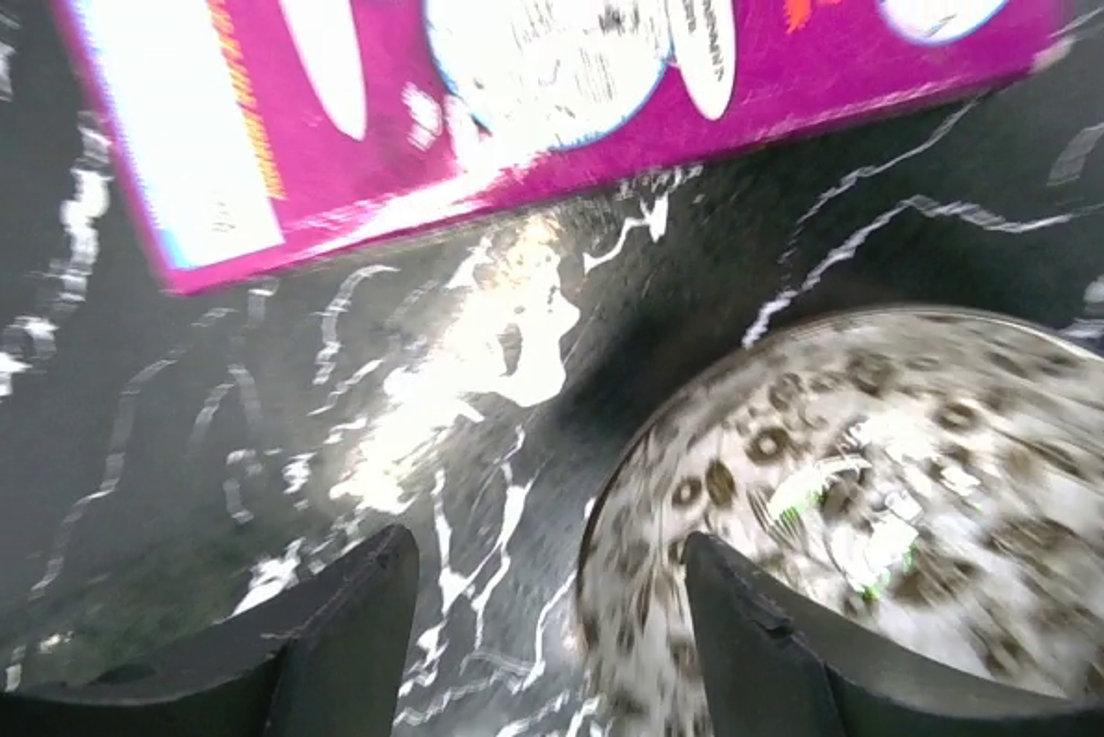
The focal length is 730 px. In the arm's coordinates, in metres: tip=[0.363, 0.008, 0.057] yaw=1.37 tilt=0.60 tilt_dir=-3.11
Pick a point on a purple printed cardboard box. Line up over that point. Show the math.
Purple printed cardboard box: at (290, 130)
Where the gripper would land: (585, 472)
Offset right in the picture ≈ -0.065 m
Offset up in the picture ≈ 0.084 m
Picture right, in the arm's axes = (cos(yaw), sin(yaw)) = (cos(1.37), sin(1.37)) = (0.199, 0.980)
Picture up, in the arm's axes = (-sin(yaw), cos(yaw)) = (-0.980, 0.199)
Move = offset right × picture right + offset up × picture up = -0.065 × (0.199, 0.980) + 0.084 × (-0.980, 0.199) = (-0.095, -0.047) m
New position = tip + move = (0.363, 0.008) + (-0.095, -0.047) = (0.268, -0.039) m
Distance to move = √((-0.095)² + (-0.047)²) = 0.106 m
Already lined up (within 0.02 m)? 0.106 ≥ 0.02, so no
